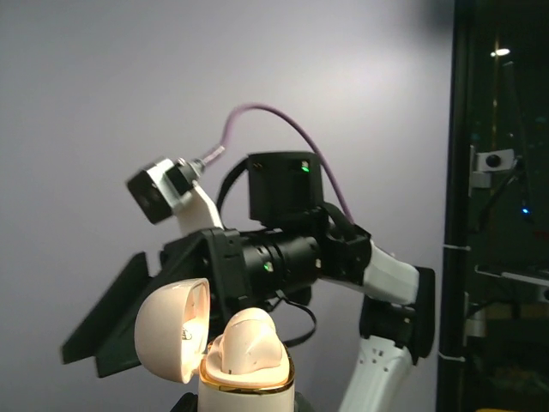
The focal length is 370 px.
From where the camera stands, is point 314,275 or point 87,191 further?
point 87,191

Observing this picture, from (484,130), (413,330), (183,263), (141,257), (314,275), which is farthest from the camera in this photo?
(484,130)

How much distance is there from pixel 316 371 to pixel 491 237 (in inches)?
16.94

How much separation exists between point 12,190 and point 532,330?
135.1 centimetres

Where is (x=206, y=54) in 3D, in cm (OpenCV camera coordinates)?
(-14.1, -31.0, 75.7)

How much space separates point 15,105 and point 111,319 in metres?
0.732

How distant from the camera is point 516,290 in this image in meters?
0.752

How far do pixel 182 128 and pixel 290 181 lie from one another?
50.7 centimetres

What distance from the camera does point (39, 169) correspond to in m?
0.752

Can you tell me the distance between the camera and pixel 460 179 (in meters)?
0.714

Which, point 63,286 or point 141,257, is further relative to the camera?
point 63,286

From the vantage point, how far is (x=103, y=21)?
29.95 inches

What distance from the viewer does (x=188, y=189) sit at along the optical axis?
0.876 ft

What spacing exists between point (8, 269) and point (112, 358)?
2.426 feet

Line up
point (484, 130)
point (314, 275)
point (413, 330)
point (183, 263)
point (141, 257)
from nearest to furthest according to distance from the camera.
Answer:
point (183, 263), point (141, 257), point (314, 275), point (413, 330), point (484, 130)

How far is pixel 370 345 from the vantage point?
525 mm

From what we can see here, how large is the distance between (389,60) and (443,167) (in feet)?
0.765

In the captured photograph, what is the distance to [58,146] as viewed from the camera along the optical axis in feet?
2.470

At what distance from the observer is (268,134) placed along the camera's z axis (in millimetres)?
744

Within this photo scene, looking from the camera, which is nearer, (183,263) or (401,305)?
(183,263)

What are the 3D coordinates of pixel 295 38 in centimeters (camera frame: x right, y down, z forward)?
(4.1, -33.7, 75.6)

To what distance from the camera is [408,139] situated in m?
0.742

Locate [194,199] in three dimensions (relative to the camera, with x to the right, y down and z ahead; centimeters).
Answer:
(-6.1, -0.5, 27.7)
